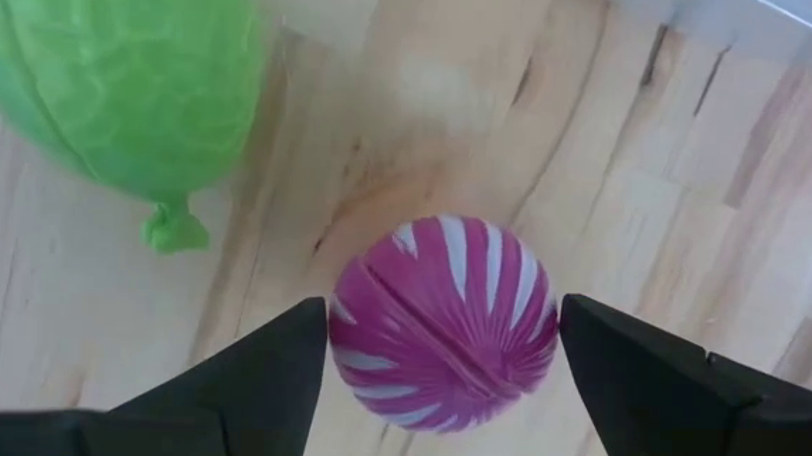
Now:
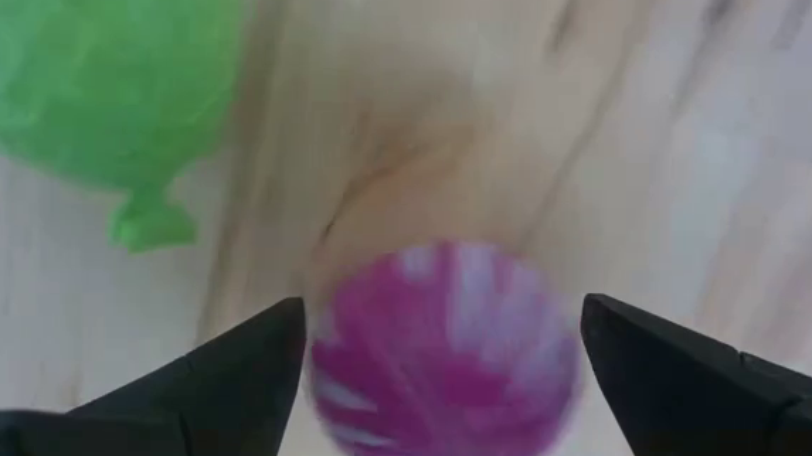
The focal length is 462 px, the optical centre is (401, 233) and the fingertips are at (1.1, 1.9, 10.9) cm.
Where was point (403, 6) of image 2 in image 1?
[393, 60]
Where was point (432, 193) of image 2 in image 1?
[409, 215]
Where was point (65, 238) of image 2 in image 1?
[89, 242]
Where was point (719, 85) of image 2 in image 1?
[648, 138]
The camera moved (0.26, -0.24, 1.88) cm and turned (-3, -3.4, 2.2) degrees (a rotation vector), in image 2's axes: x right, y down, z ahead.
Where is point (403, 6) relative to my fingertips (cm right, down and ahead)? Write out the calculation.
Same point in image 1: (393, 60)
Lens distortion: small
Corrected for the turn = (393, 60) rotated by (3, 3.4, -2.2) degrees = (413, 32)
Shift in y = 32 - 6 = 26 px
Pixels from centre = 32 - 233 = -201 px
Depth = (focal length * move down - pixels from centre * move ahead) / shift = (462 * (-0.24) - (-201) * 1.88) / 26 = (-110.88 - (-377.88)) / 26 = 267 / 26 = 10.3 cm
Right of the camera = (x - centre x) * depth / focal length = (403 - 401) * 10.3 / 462 = 0.0 cm
Down from the camera = (y - centre y) * depth / focal length = (6 - 233) * 10.3 / 462 = -5.1 cm
From the fingertips = (right, down, depth) - fingertips = (0.0, -5.1, 10.3) - (1.1, 1.9, 10.9) = (-1.1, -7.0, -0.6) cm
Would closing now pinch that exact spot? no
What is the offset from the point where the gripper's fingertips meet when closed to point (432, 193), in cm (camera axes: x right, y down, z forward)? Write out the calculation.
Same point in image 1: (409, 215)
Lens distortion: small
Corrected for the turn = (409, 215) rotated by (3, 3.4, -2.2) degrees = (435, 190)
Shift in x = 435 - 432 = 3 px, too small to triangulate
Depth by eye ≈ 11.2 cm
Right of the camera = (x - centre x) * depth / focal length = (432 - 401) * 11.2 / 462 = 0.8 cm
Down from the camera = (y - centre y) * depth / focal length = (193 - 233) * 11.2 / 462 = -1.0 cm
From the fingertips = (right, down, depth) - fingertips = (0.8, -1.0, 11.2) - (1.1, 1.9, 10.9) = (-0.3, -2.9, 0.3) cm
Would closing now pinch that exact spot? no
